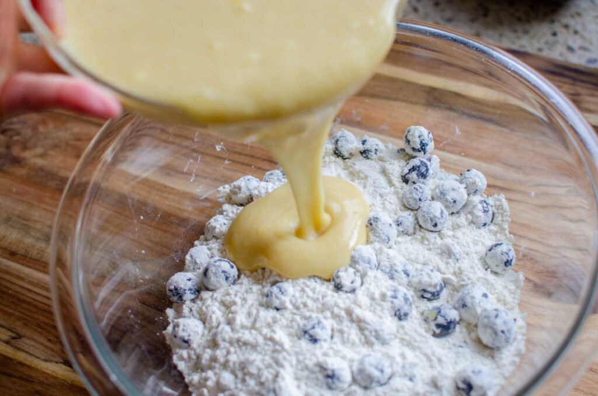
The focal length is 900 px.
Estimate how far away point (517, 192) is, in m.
0.381
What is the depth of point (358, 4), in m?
0.278
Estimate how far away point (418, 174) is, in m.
0.374
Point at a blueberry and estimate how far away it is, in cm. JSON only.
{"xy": [372, 371], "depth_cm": 31.4}
